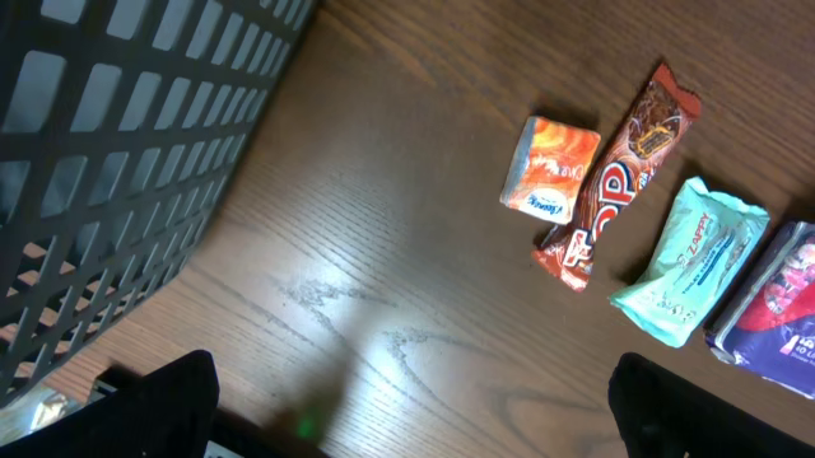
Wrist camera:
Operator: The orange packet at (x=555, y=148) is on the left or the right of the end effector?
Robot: right
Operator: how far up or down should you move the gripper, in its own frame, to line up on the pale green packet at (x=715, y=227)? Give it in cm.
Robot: down: 6.2 cm
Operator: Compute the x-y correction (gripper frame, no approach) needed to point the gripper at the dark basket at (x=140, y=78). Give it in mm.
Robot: left: 108 mm and up: 54 mm
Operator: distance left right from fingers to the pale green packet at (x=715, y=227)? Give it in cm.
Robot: right: 22.9 cm
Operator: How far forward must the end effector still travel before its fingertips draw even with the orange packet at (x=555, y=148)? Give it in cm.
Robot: approximately 23.3 cm
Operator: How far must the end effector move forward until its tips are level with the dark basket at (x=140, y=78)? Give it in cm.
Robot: approximately 10.4 cm
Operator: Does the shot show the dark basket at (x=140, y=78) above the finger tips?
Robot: yes
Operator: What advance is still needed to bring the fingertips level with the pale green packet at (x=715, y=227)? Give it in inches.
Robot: approximately 8.2 in
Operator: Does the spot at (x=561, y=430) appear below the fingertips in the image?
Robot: yes
